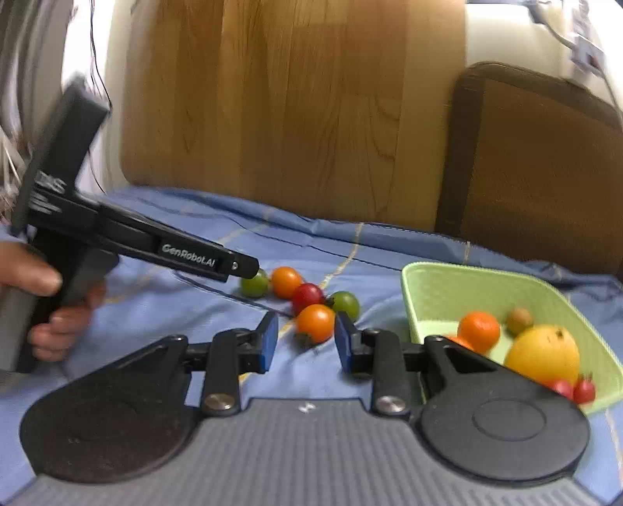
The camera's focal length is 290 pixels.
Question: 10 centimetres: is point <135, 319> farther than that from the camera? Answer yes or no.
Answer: yes

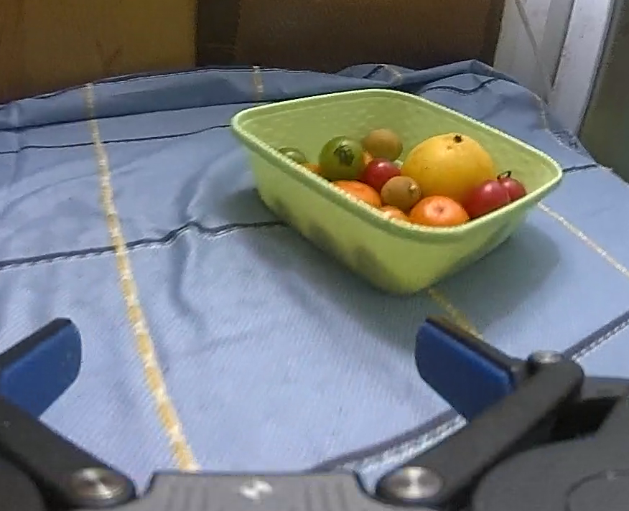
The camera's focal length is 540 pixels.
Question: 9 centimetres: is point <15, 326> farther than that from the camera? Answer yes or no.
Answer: yes

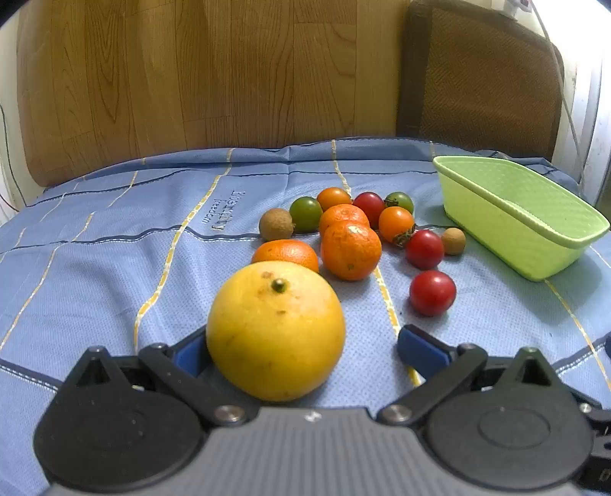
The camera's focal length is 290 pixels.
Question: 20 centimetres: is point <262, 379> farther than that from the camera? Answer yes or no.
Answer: no

